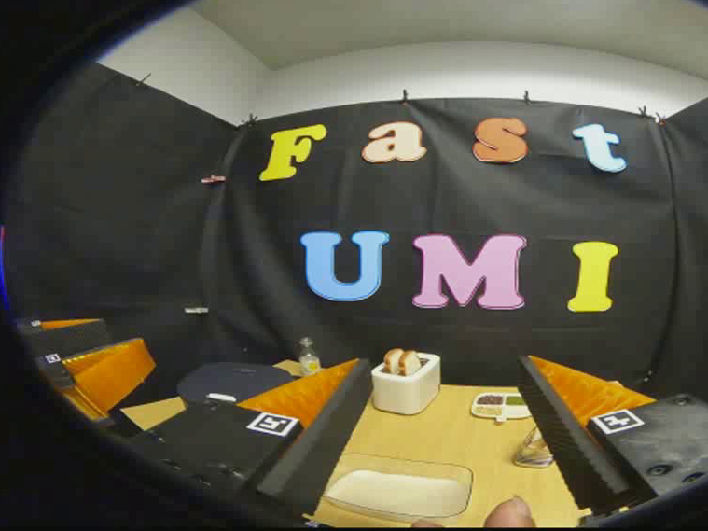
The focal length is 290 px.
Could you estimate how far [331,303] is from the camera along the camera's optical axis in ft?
3.361

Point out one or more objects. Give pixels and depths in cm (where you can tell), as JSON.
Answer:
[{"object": "little bottle", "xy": [306, 356], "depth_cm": 89.9}, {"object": "cooker lid", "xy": [232, 381]}, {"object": "small divided dish", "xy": [501, 406], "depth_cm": 60.8}, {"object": "holder", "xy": [405, 384], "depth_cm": 62.1}, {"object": "rice tray", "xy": [400, 493]}]

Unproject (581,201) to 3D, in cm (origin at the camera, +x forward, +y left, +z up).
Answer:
(64.5, -68.9, 24.0)

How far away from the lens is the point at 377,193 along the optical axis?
0.939 meters

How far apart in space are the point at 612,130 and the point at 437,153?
0.689 metres

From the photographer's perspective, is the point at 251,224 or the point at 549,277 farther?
the point at 251,224

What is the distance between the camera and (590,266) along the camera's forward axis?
64.1 centimetres

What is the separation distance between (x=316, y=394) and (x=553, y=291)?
2.791 feet

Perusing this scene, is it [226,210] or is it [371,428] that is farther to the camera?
[226,210]

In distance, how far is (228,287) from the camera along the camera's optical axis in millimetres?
1130

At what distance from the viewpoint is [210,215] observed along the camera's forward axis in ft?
3.621

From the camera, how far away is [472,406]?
0.642 m

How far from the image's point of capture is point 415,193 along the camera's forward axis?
881 mm

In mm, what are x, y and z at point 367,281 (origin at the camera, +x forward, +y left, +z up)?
(959, -44, -60)

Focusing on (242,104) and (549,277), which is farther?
(242,104)

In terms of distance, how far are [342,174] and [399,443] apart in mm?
979

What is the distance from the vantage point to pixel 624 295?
1.903 ft

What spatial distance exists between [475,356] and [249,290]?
0.920m
